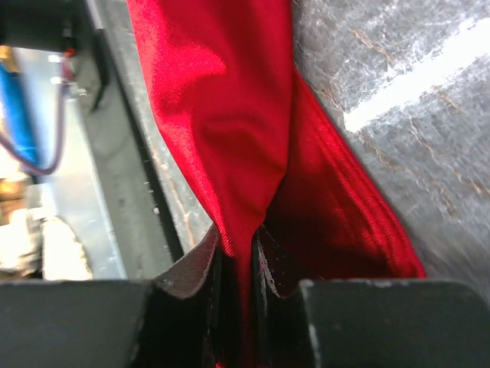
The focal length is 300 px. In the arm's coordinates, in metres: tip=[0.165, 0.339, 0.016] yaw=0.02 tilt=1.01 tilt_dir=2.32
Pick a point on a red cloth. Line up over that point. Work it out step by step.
Red cloth: pixel (256, 147)
Going straight down, the gripper lands at: (253, 222)
Offset right in the image: about 0.025 m
Offset up in the image: about 0.041 m
Image right, in the arm's axes = (cos(yaw), sin(yaw)) = (cos(0.02), sin(0.02)) = (1.000, 0.020)
Image up, in the arm's axes = (-sin(yaw), cos(yaw)) = (-0.020, 1.000)
Move = offset right * image right + offset up * image up = 0.025 * (1.000, 0.020) + 0.041 * (-0.020, 1.000) = (0.024, 0.042) m
Target = tip + move = (0.165, 0.339) + (0.024, 0.042) = (0.189, 0.381) m
Length of the move = sqrt(0.024^2 + 0.042^2) = 0.048 m
Lined up before moving (within 0.02 m)? 0.048 >= 0.02, so no
